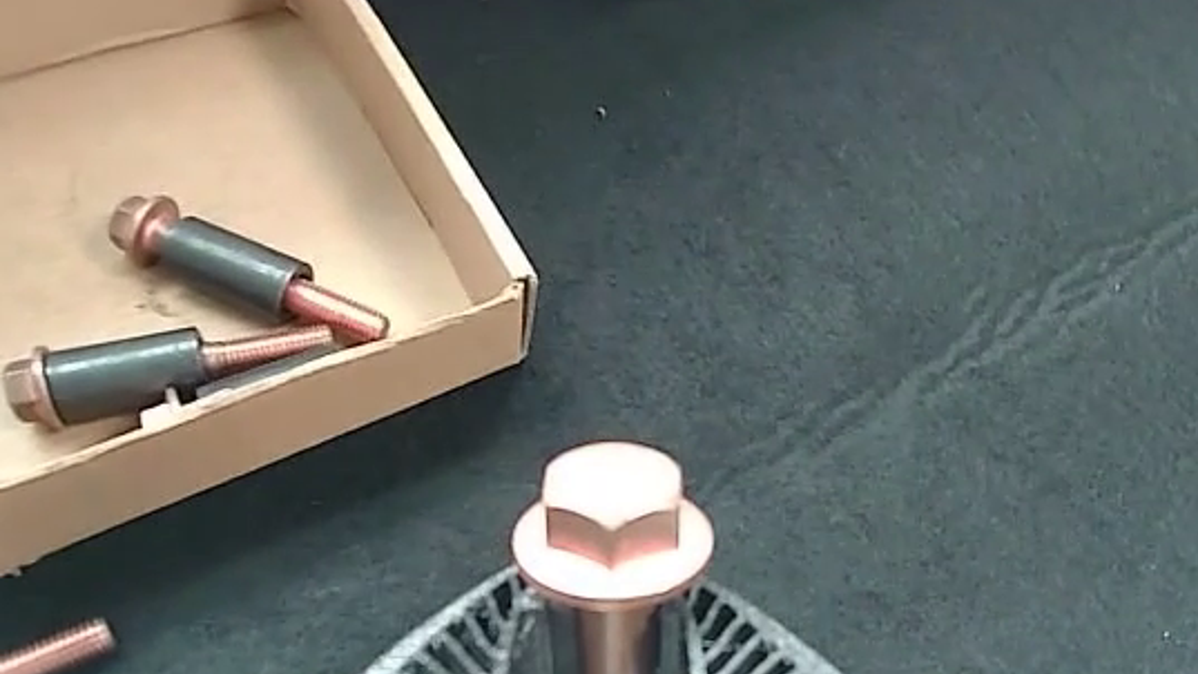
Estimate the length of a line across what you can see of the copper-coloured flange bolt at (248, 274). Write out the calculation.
True span ≈ 1.6 cm
Edges: (236, 300), (263, 246)
Span in the image = √((263 - 236)² + (300 - 246)²) = 60 px
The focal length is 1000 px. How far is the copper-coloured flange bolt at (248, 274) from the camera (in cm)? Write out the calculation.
Depth = focal length × true span / span in the image = 1000 × 1.6 / 60 = 26.7 cm
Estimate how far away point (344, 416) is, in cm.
25.3
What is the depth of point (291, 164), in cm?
30.2
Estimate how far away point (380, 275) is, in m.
0.290
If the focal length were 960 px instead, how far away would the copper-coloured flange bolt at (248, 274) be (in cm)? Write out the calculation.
Depth = focal length × true span / span in the image = 960 × 1.6 / 60 = 25.6 cm
